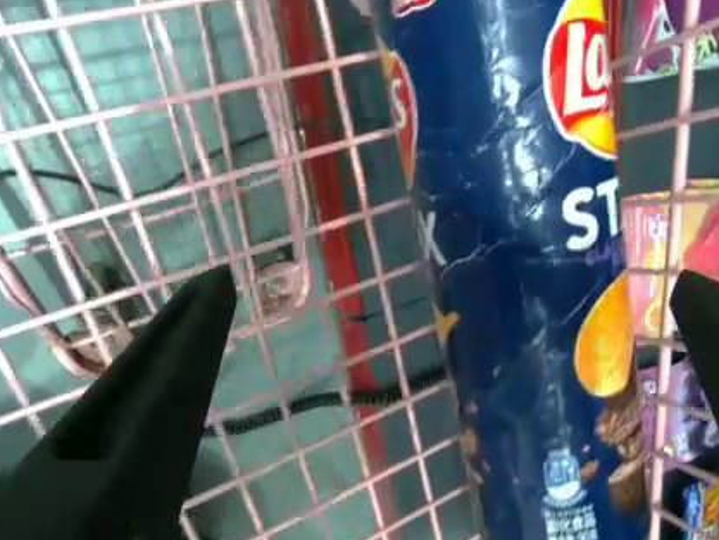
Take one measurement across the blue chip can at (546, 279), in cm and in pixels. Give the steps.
Physical span ≈ 5.8 cm
Endpoints: (434, 289), (625, 273)
Span in the image = √((625 − 434)² + (289 − 273)²) = 192 px
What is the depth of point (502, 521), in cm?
19.6
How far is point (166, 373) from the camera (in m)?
0.10
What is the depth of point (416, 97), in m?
0.16
